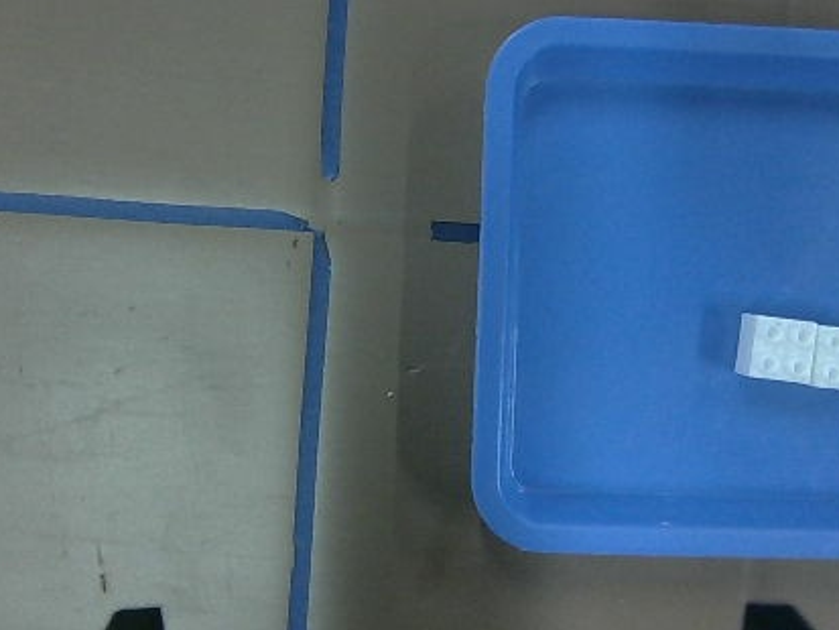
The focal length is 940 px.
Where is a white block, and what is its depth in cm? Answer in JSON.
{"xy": [775, 350], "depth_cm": 48.7}
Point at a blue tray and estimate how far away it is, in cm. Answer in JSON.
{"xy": [689, 177], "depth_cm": 50.5}
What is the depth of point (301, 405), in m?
0.501
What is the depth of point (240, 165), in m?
0.498
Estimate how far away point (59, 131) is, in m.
0.494
